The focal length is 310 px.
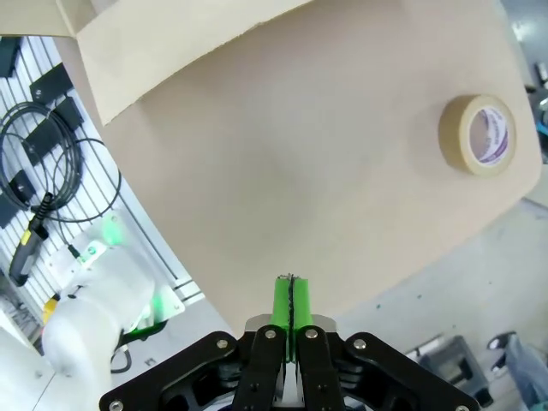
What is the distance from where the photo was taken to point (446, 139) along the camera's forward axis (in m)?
0.359

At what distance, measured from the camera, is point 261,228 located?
15.58 inches

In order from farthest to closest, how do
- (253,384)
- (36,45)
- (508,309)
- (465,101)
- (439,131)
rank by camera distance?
(508,309) > (36,45) > (439,131) > (465,101) > (253,384)

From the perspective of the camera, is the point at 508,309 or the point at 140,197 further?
the point at 508,309

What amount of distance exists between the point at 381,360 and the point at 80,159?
0.578m

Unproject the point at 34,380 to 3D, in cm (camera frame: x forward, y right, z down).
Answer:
(22.4, -25.8, 18.1)

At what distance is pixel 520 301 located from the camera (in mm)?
1515

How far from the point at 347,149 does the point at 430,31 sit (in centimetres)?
20.9

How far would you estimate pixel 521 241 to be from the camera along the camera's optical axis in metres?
1.383

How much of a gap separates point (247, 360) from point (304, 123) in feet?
1.022

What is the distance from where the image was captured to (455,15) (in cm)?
32.5

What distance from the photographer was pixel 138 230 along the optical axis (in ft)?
1.758

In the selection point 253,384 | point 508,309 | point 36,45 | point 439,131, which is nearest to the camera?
point 253,384

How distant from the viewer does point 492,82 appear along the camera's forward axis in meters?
0.355

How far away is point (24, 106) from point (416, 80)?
0.668 metres

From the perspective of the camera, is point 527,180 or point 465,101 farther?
point 527,180

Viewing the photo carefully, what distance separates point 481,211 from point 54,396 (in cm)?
62.3

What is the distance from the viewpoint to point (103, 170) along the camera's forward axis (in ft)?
1.650

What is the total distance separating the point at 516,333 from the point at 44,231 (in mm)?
2522

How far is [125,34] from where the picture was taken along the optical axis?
0.217 m

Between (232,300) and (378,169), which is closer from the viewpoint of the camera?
(378,169)

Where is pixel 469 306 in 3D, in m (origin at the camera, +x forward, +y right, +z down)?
(1.464, 1.101, 0.531)

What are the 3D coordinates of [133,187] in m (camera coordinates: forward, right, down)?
(0.368, -0.181, -0.032)
